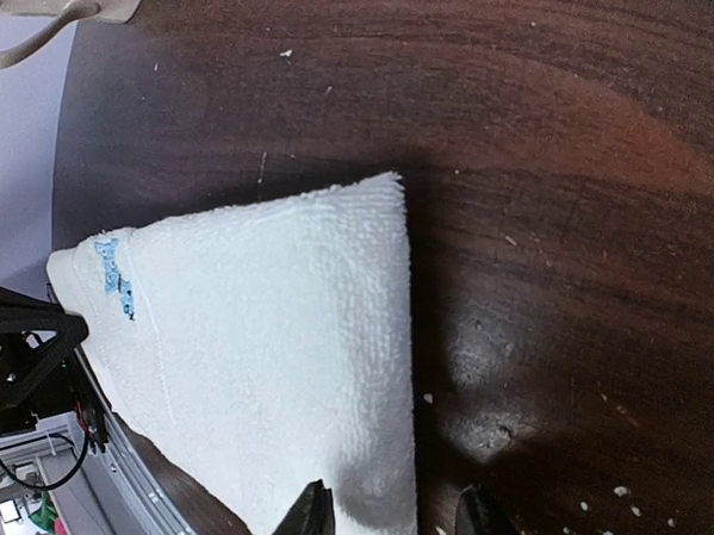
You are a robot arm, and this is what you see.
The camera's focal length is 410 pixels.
Question: What is the forward (approach-axis) distance from the jaw tips to the cloth at pixel (247, 344)? Tell me briefly.
Answer: 3.9 centimeters more.

Question: Please report the up or down distance, in the wrist camera image, between the gripper's pointing line and the cloth at pixel (247, 344). Tell me briefly.
Answer: A correction of 2.2 centimeters up.

Question: In image terms, is the cloth at pixel (247, 344) left of the end effector? (yes/no)
Answer: Yes

